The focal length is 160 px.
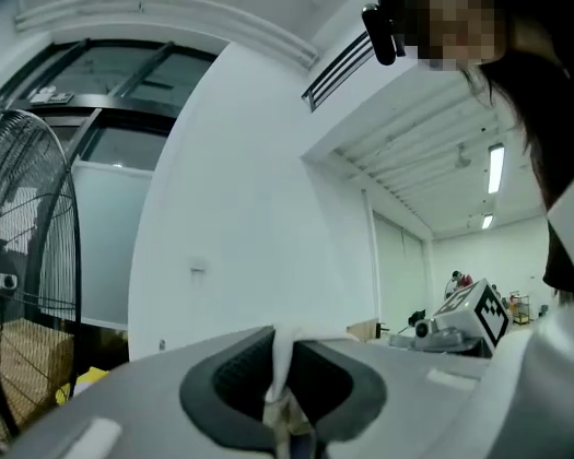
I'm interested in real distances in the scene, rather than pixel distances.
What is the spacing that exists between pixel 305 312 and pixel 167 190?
1.287 metres

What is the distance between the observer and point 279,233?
4.058 ft

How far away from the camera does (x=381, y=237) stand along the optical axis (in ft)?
8.150

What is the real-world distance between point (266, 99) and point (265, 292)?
6.490 feet

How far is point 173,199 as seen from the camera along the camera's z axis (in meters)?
0.876

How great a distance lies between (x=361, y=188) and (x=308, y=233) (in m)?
1.315

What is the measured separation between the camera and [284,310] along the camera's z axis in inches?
42.69

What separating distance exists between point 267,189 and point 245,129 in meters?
0.615

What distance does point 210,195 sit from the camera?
1.018 meters

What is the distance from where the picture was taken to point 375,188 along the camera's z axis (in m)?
2.353

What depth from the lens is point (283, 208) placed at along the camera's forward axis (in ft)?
4.340

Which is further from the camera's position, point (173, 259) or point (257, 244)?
point (257, 244)

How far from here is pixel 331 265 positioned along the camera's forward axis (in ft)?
4.807

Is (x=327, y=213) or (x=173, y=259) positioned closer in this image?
(x=173, y=259)

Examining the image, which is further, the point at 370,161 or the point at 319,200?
the point at 370,161

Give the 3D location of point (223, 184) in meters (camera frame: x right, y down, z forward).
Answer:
(-0.437, -0.323, 1.091)

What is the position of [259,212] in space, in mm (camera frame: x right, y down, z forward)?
(-198, -125, 1189)

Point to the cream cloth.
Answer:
(282,372)
